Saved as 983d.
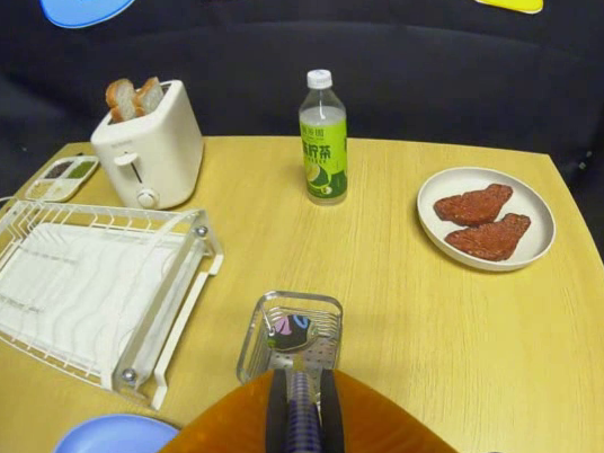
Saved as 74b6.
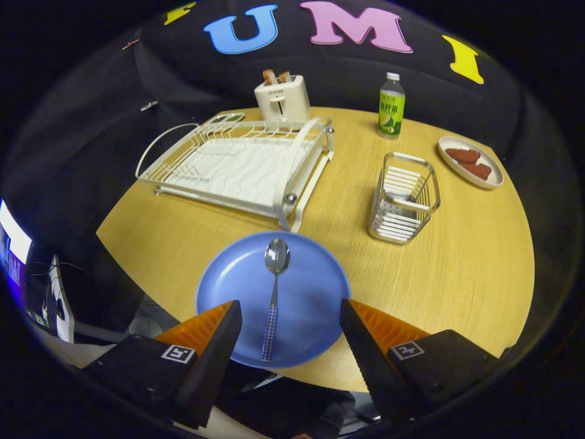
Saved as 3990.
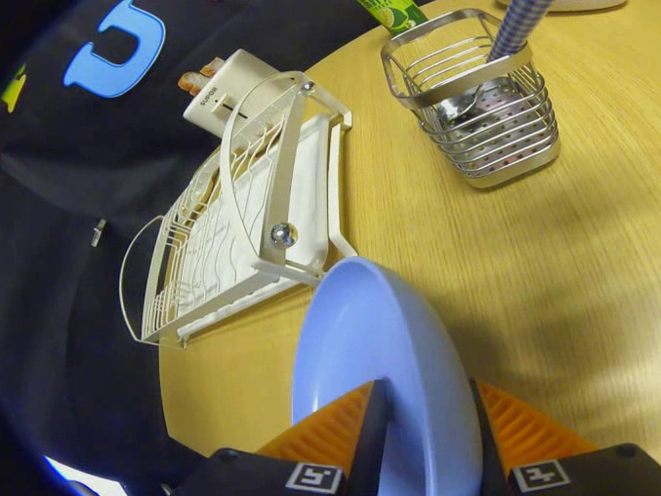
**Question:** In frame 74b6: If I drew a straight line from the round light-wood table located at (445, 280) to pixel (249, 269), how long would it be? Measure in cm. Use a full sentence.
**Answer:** From the round light-wood table located at (445, 280) to pixel (249, 269) it is 27.3 cm.

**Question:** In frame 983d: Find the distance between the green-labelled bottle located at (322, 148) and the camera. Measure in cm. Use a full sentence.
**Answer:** The z-distance from the camera to the green-labelled bottle located at (322, 148) is 43.9 cm.

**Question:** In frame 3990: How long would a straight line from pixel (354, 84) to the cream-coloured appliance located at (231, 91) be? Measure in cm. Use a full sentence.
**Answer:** Measured in 3D, the distance from pixel (354, 84) to the cream-coloured appliance located at (231, 91) is 17.3 cm.

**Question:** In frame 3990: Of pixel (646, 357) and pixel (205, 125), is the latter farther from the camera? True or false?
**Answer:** True.

